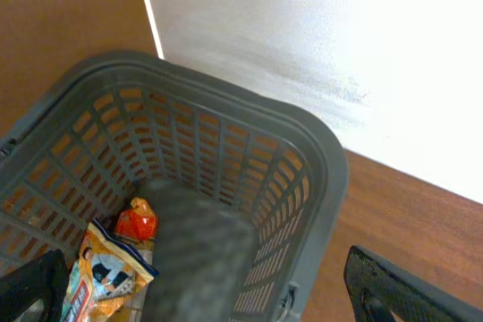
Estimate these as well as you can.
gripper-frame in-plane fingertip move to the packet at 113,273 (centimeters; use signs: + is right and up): -11.7, -20.8
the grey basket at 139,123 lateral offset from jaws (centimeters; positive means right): -9.7
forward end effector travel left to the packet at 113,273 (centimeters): 18.9
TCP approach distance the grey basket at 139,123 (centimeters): 31.7
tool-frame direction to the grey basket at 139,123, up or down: down
